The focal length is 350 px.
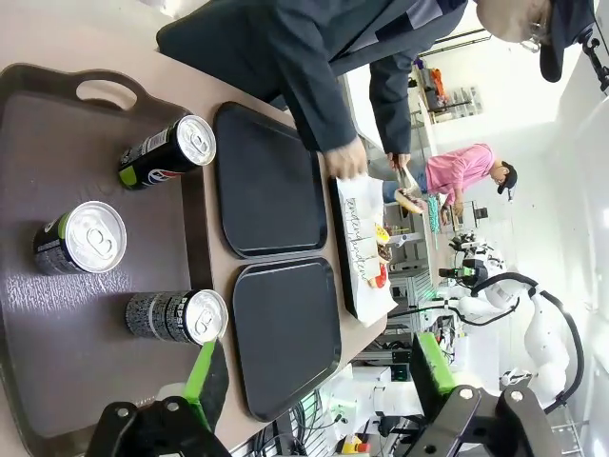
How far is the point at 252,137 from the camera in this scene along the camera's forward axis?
0.60m

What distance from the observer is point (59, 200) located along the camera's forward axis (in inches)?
11.43

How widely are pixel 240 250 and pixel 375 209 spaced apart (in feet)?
1.97

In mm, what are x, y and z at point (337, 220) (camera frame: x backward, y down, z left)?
(-846, -31, -81)

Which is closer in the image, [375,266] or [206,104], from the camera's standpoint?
[206,104]

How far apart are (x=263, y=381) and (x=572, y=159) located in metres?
4.69

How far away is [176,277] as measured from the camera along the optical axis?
1.366 feet

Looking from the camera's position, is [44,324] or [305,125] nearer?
[44,324]

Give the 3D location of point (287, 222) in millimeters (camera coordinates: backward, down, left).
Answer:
(-659, -20, 32)

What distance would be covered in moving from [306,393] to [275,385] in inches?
4.18

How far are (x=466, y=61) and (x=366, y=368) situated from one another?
410.1 cm

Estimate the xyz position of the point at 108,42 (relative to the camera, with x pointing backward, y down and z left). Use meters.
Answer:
(-0.348, -0.247, 0.253)

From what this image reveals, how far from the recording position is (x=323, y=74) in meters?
0.52

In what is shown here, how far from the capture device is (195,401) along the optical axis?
0.346 ft

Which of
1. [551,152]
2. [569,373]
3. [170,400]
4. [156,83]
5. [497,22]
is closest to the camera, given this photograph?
[170,400]

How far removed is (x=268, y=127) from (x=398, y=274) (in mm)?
2400

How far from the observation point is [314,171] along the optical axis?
779 millimetres

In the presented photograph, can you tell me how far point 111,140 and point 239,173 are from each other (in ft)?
0.77

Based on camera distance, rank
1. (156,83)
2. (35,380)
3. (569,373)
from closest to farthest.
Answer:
1. (35,380)
2. (156,83)
3. (569,373)

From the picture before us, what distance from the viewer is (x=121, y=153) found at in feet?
1.19

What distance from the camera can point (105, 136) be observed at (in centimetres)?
34.5

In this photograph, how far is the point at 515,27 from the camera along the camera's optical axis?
0.45 metres

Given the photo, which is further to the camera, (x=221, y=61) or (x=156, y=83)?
(x=221, y=61)
